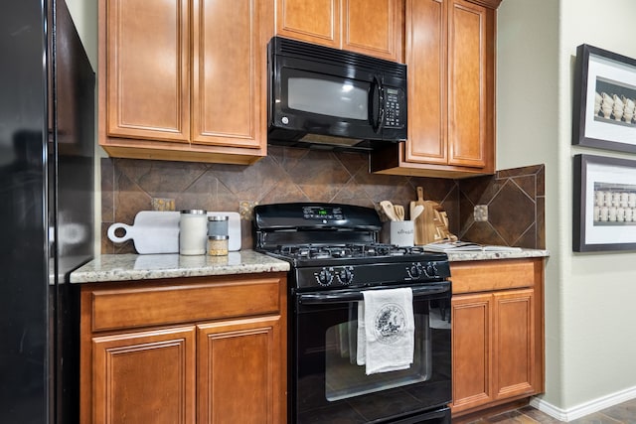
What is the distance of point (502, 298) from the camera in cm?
193

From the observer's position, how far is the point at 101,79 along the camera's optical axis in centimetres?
148

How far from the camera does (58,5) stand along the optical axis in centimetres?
107

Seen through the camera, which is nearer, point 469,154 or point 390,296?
point 390,296

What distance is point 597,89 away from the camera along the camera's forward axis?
204 centimetres

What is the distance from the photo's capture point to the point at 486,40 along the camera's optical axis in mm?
2309

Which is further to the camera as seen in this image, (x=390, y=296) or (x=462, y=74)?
(x=462, y=74)

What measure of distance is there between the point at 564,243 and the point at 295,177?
151 cm

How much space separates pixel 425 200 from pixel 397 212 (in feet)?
0.98

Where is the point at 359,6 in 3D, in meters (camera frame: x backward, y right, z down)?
(-1.91, 0.22, -1.07)

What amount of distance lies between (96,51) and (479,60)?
84.1 inches

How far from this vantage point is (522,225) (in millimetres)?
2150

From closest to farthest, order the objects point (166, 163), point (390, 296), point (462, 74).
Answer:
point (390, 296) → point (166, 163) → point (462, 74)

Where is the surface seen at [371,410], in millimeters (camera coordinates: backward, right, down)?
(-1550, 225, 841)

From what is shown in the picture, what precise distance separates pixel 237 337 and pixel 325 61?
1.32 meters

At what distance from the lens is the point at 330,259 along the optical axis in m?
1.48

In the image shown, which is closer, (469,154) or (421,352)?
(421,352)

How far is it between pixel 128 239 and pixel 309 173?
1015mm

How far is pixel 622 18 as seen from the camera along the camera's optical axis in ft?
7.16

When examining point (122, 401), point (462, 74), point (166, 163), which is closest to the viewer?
point (122, 401)

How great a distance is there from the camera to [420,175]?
8.02 feet

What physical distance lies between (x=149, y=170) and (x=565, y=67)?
2.26 m

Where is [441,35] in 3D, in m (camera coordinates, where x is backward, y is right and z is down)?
(-2.16, 0.73, -1.04)
